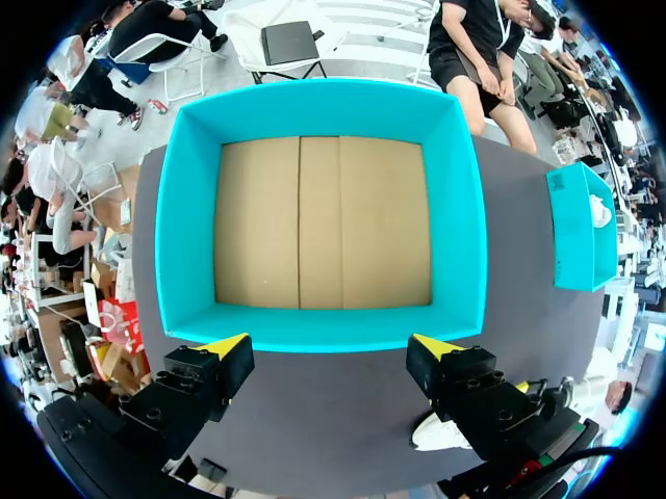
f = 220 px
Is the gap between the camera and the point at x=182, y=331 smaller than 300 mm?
Yes
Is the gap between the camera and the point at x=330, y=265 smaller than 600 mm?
Yes
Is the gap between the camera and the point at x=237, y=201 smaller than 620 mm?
Yes
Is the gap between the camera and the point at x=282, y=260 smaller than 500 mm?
Yes
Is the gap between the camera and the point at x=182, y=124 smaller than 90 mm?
No
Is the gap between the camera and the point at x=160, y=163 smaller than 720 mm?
Yes
